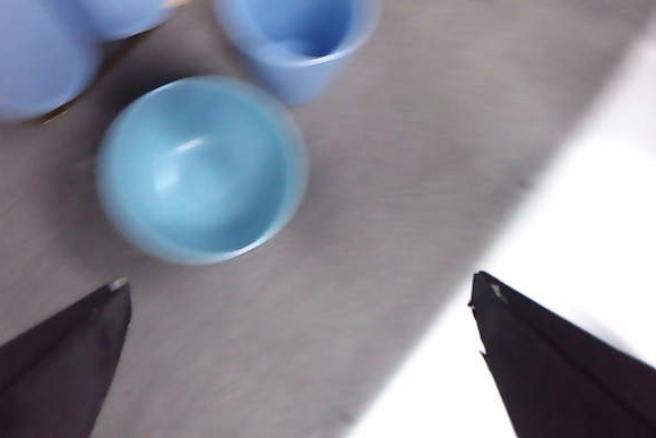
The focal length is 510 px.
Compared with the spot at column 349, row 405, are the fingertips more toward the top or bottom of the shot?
top
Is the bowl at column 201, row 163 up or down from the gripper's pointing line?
down
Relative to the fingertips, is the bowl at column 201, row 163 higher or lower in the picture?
higher
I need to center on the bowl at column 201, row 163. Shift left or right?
left
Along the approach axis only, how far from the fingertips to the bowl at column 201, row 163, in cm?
about 24.7 cm
